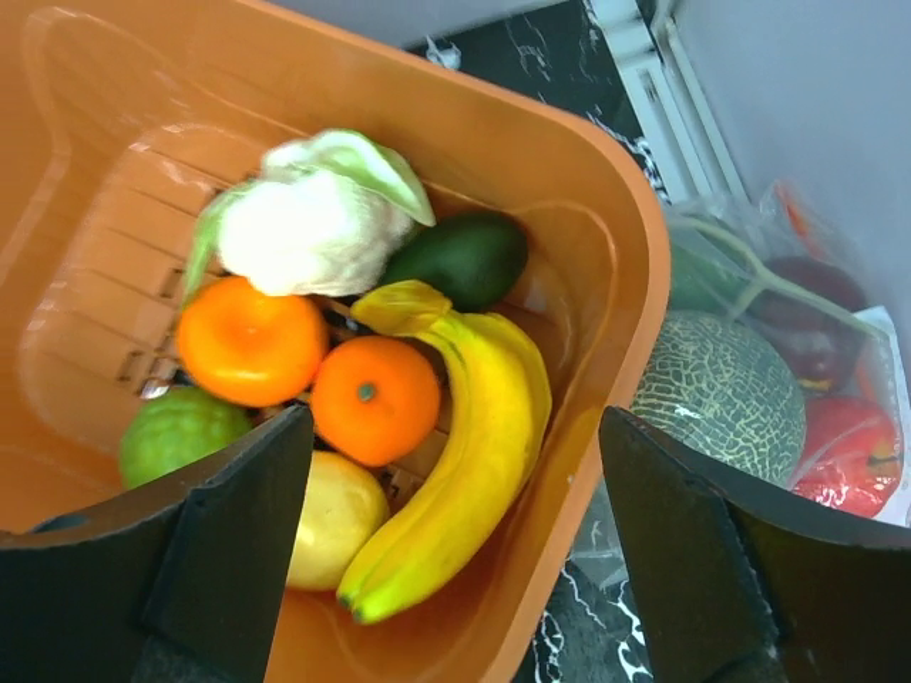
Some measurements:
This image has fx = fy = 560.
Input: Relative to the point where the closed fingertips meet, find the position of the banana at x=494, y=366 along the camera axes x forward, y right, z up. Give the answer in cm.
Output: (14.3, 1.9, 1.0)
